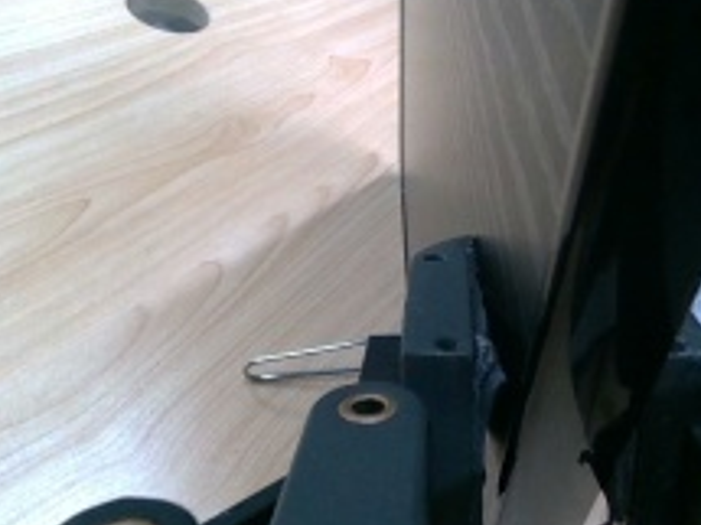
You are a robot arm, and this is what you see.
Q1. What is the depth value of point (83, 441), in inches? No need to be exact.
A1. about 11 inches

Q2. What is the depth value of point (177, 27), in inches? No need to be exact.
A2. about 18 inches

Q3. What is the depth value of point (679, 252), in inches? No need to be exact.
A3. about 2 inches

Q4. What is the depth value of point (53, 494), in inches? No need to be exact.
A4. about 10 inches

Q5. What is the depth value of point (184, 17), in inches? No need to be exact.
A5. about 18 inches

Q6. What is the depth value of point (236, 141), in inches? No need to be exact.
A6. about 16 inches

